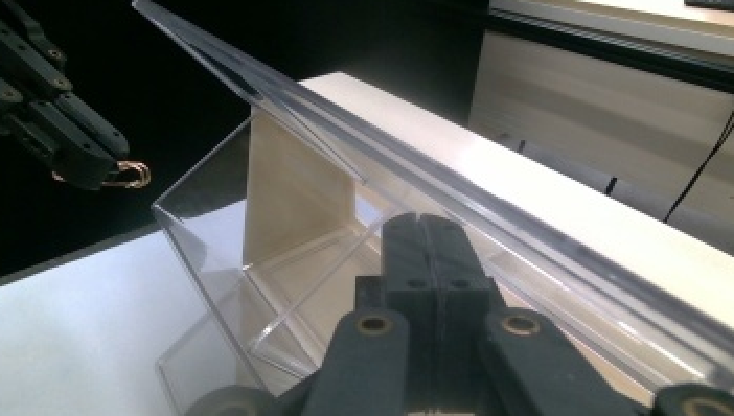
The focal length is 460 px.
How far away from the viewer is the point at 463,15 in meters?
1.226

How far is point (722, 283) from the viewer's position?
0.139 m

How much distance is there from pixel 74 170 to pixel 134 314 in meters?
0.307

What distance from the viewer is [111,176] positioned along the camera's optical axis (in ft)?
0.726

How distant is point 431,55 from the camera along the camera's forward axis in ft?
4.211

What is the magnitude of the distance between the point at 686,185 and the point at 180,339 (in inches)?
57.83

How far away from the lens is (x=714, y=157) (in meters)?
1.252

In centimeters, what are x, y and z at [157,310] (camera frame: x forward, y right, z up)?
(47.3, -21.7, -10.7)

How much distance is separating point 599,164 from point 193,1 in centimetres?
134.0

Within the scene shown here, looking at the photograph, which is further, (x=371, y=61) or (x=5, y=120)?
(x=371, y=61)

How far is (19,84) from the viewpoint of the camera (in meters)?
0.227

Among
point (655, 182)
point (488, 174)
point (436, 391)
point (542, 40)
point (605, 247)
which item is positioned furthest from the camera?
point (655, 182)

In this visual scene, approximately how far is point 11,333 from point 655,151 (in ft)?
5.164

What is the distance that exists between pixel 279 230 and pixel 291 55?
74.0cm

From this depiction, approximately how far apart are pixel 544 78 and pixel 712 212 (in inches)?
26.37

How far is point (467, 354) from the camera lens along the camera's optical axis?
0.083 metres

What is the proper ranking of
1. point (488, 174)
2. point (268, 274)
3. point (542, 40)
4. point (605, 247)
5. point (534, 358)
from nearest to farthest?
point (534, 358) → point (605, 247) → point (488, 174) → point (268, 274) → point (542, 40)

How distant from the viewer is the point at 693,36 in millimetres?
1196

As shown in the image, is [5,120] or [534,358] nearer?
[534,358]

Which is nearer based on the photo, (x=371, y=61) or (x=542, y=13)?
(x=371, y=61)

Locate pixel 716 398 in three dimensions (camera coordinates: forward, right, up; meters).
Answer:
(0.055, 0.044, -0.024)

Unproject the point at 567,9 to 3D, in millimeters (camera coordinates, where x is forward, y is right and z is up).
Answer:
(1432, 633, 627)

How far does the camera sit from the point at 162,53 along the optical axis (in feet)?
2.649
